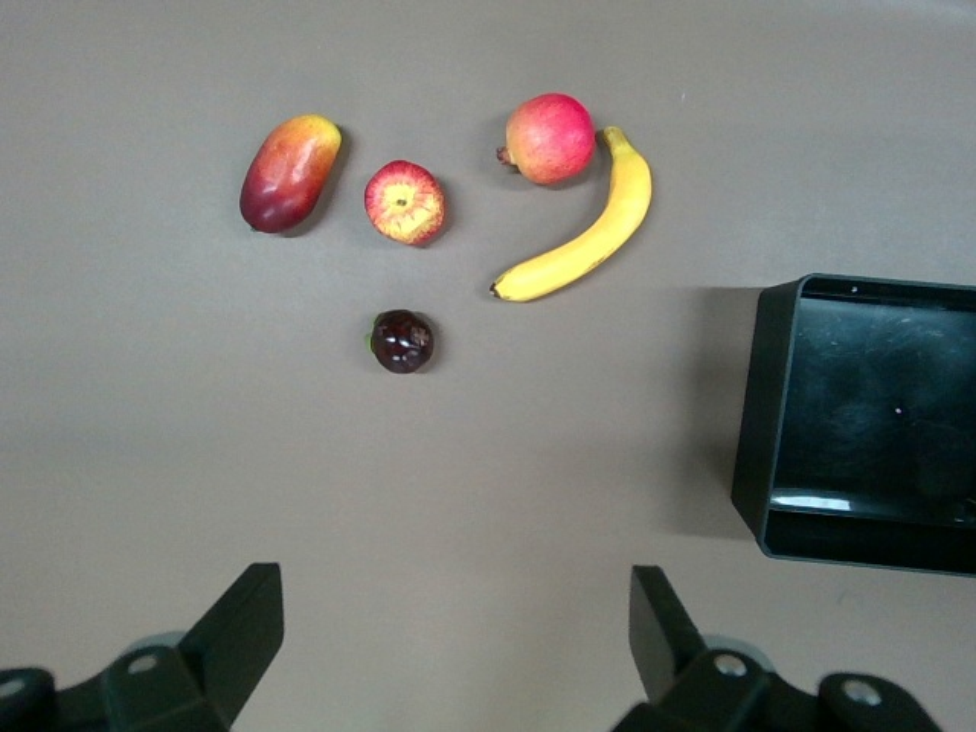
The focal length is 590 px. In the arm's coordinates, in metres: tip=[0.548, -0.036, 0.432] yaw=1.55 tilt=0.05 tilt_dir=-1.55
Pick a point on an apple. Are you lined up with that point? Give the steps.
Apple: pixel (404, 197)
Spot straight below the gripper: (507, 394)
Gap right in the image ≈ -0.085 m
Gap up in the image ≈ 0.184 m
Image right, in the arm's axes = (cos(yaw), sin(yaw)) = (cos(1.55), sin(1.55)) = (0.021, 1.000)
Image up, in the arm's axes = (-sin(yaw), cos(yaw)) = (-1.000, 0.021)
Move = gap right × image right + gap up × image up = -0.085 × (0.021, 1.000) + 0.184 × (-1.000, 0.021) = (-0.186, -0.081) m
New position = tip + move = (0.548, -0.036) + (-0.186, -0.081) = (0.362, -0.117) m
Distance to move = √((-0.186)² + (-0.081)²) = 0.203 m
Lined up (within 0.02 m)? 0.203 ≥ 0.02, so no
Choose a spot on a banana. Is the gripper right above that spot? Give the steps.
Banana: pixel (540, 275)
Spot straight below the gripper: (507, 394)
Gap right in the image ≈ 0.034 m
Gap up in the image ≈ 0.116 m
Image right, in the arm's axes = (cos(yaw), sin(yaw)) = (cos(1.55), sin(1.55)) = (0.021, 1.000)
Image up, in the arm's axes = (-sin(yaw), cos(yaw)) = (-1.000, 0.021)
Move = gap right × image right + gap up × image up = 0.034 × (0.021, 1.000) + 0.116 × (-1.000, 0.021) = (-0.115, 0.036) m
New position = tip + move = (0.548, -0.036) + (-0.115, 0.036) = (0.433, 0.000) m
Distance to move = √((-0.115)² + 0.036²) = 0.121 m
Lined up (within 0.02 m)? 0.121 ≥ 0.02, so no
